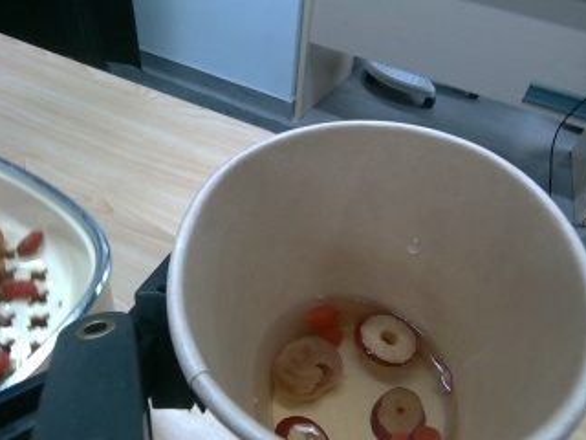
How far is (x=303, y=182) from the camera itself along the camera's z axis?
10.3cm

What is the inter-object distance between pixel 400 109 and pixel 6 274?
1859 millimetres

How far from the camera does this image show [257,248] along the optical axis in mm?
100

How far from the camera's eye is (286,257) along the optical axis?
0.12m

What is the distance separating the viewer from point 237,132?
0.45m

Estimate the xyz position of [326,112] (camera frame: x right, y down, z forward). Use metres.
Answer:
(0.151, -0.467, 1.729)

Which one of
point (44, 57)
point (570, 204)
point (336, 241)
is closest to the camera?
point (336, 241)

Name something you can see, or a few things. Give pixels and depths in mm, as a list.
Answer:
- cup (396, 211): 114 mm

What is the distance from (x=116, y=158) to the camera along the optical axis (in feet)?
1.29

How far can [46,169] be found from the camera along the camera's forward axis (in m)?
0.37

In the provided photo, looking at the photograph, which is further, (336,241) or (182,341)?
(336,241)

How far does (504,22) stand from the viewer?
1119mm

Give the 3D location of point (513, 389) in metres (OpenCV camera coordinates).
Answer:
(0.045, 0.035, 0.078)

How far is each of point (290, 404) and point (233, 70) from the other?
5.590 feet

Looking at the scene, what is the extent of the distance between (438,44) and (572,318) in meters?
1.39

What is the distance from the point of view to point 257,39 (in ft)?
5.02

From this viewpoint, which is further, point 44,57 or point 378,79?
point 378,79

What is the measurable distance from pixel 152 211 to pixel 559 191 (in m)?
1.63
